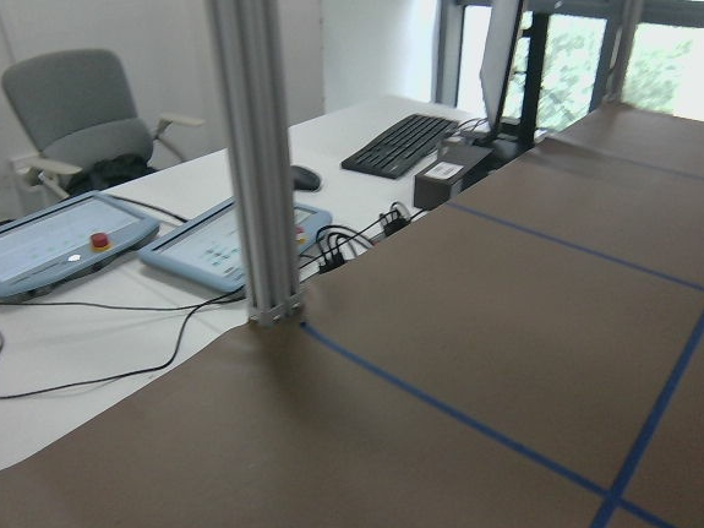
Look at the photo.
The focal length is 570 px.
Input: Could you check which is nearer to the camera, the spot at pixel (448, 282) or the spot at pixel (157, 430)?
Output: the spot at pixel (157, 430)
Input: How far is the spot at pixel (110, 103) to the spot at pixel (421, 114), in inches?
Output: 41.9in
Input: How much greater is the camera distance to the spot at pixel (110, 103) than to the spot at pixel (490, 445), in inches?
Output: 55.7in
Input: quick q: the spot at pixel (230, 97) farther from cam than the spot at pixel (421, 114)? True or false?
Output: false
Input: What's the depth of the spot at pixel (337, 462) in this frame, in inches?
Output: 19.3in
Input: Taking depth into account, what's the distance between the spot at pixel (448, 282) and the spot at pixel (230, 97), in inches?
Output: 14.6in
